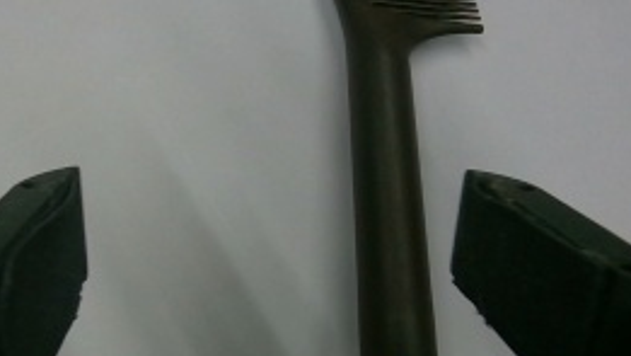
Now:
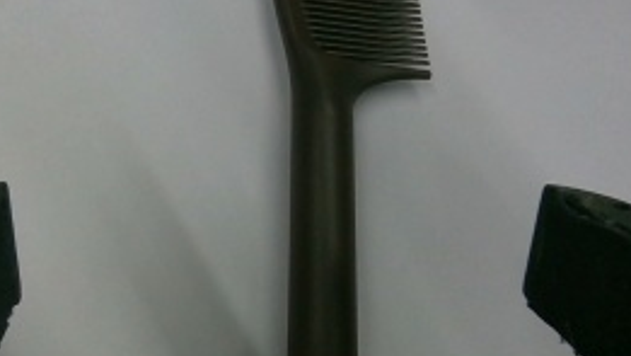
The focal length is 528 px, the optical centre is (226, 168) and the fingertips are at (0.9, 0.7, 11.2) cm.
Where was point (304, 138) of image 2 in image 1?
[363, 85]
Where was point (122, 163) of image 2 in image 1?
[180, 142]
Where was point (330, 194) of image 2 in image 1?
[392, 137]
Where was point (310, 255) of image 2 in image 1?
[376, 196]
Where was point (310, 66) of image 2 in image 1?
[364, 20]
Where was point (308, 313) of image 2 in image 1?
[378, 254]
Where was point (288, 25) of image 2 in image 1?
out of view
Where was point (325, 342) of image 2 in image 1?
[398, 281]
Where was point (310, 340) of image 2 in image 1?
[382, 280]
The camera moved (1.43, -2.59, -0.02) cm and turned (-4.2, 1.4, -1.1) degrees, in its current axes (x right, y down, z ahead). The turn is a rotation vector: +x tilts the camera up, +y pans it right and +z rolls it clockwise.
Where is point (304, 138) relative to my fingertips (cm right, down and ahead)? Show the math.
Same point in image 1: (363, 85)
Lens distortion: small
Corrected for the turn = (363, 85) rotated by (4.2, -1.4, 1.1) degrees = (353, 48)
Parallax in y = 48 - 138 = -90 px
Pixels from centre = 48 - 168 = -120 px
Depth = (focal length · move down - pixels from centre · move ahead) / parallax = (528 · (-2.59) - (-120) · (-0.02)) / (-90) = (-1367.52 - 2.4) / (-90) = -1369.92 / (-90) = 15.2 cm
Right of the camera = (x - centre x) · depth / focal length = (304 - 226) · 15.2 / 528 = 2.2 cm
Down from the camera = (y - centre y) · depth / focal length = (138 - 168) · 15.2 / 528 = -0.9 cm
Offset = (right, down, depth) - fingertips = (2.2, -0.9, 15.2) - (0.9, 0.7, 11.2) = (1.3, -1.6, 4.0) cm
Would the fingertips close on that exact spot? no
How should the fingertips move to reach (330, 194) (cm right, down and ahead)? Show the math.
Same point in image 1: (392, 137)
Lens distortion: small
Corrected for the turn = (392, 137) rotated by (4.2, -1.4, 1.1) degrees = (380, 101)
Parallax in y = 101 - 194 = -93 px
Pixels from centre = 101 - 168 = -67 px
Depth = (focal length · move down - pixels from centre · move ahead) / parallax = (528 · (-2.59) - (-67) · (-0.02)) / (-93) = (-1367.52 - 1.34) / (-93) = -1368.86 / (-93) = 14.7 cm
Right of the camera = (x - centre x) · depth / focal length = (330 - 226) · 14.7 / 528 = 2.9 cm
Down from the camera = (y - centre y) · depth / focal length = (194 - 168) · 14.7 / 528 = 0.7 cm
Offset = (right, down, depth) - fingertips = (2.9, 0.7, 14.7) - (0.9, 0.7, 11.2) = (2.0, 0.0, 3.5) cm
Would the fingertips close on that exact spot? no
